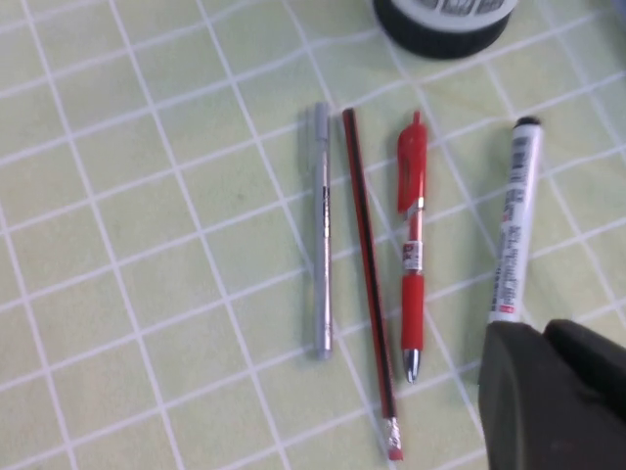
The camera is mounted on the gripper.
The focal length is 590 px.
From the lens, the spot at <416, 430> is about 0.295 m away.
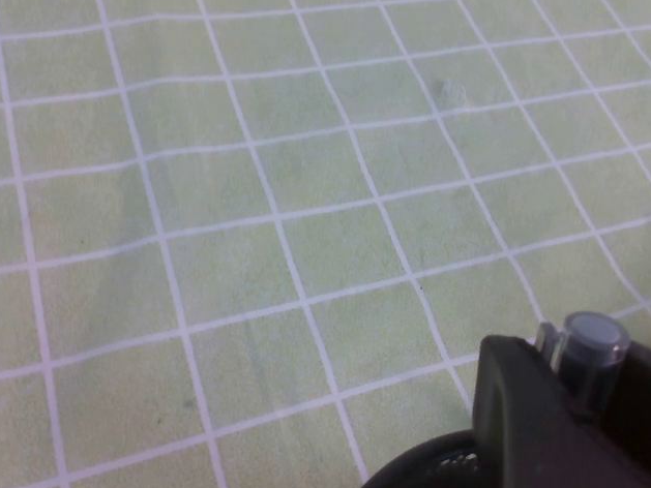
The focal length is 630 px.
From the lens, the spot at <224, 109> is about 0.290 m away.
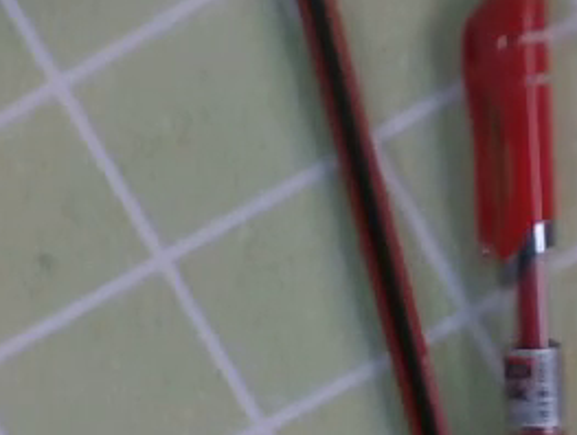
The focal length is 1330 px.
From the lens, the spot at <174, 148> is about 0.264 m away.
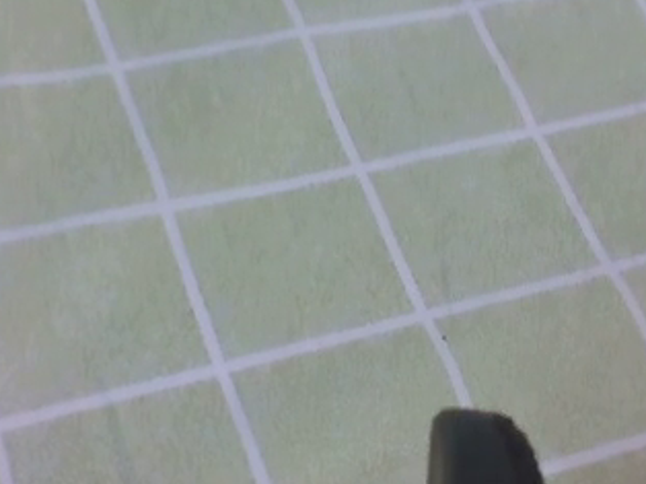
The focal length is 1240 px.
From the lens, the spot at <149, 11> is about 0.302 m away.
